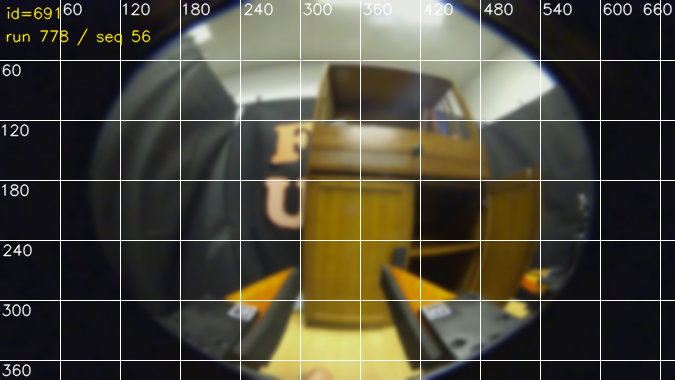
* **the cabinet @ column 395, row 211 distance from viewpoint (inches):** 15.4
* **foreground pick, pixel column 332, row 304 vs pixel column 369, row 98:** pixel column 332, row 304
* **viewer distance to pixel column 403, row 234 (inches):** 15.0
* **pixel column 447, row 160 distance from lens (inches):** 15.4
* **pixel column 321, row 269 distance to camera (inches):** 15.1
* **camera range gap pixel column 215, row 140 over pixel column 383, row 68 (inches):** 8.7
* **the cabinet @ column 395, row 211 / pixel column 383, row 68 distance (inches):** 27.3
